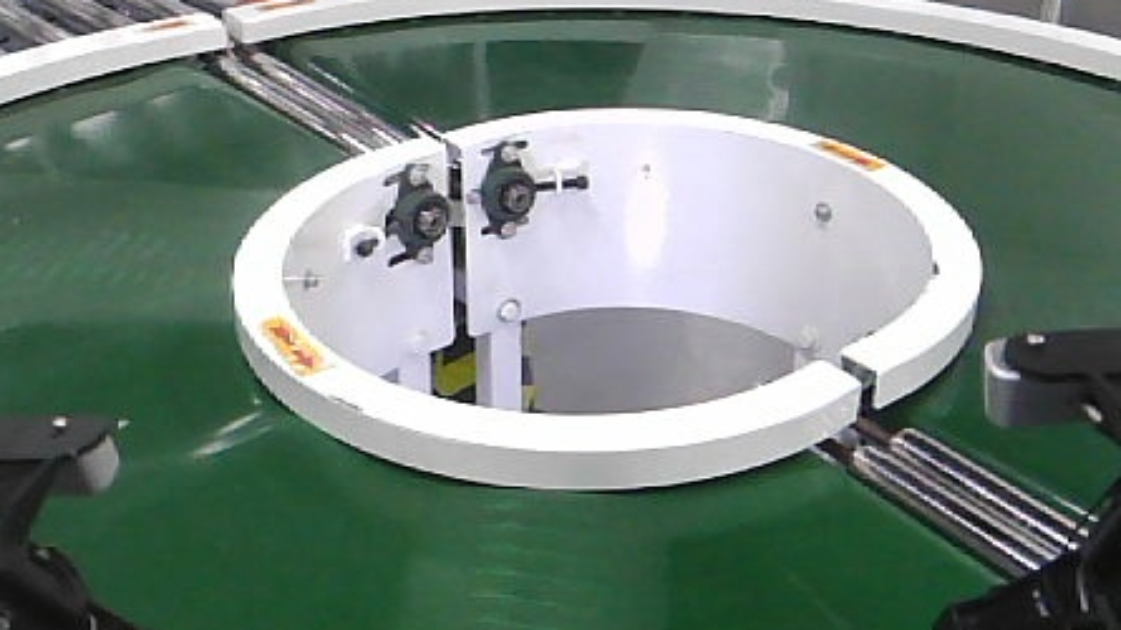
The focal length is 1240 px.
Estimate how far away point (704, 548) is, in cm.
77.9
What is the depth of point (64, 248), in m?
1.167
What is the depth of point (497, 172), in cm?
129.6
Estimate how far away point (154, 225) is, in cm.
118.9
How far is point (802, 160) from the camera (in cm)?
125.9
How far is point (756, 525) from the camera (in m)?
0.799
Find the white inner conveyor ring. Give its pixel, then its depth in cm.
(568, 298), 140.5 cm
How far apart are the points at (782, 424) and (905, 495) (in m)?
0.099
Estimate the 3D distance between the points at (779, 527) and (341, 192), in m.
0.558
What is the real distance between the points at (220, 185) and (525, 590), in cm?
68.3
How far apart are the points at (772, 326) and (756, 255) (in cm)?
8.4
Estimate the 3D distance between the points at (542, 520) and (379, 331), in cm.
50.7
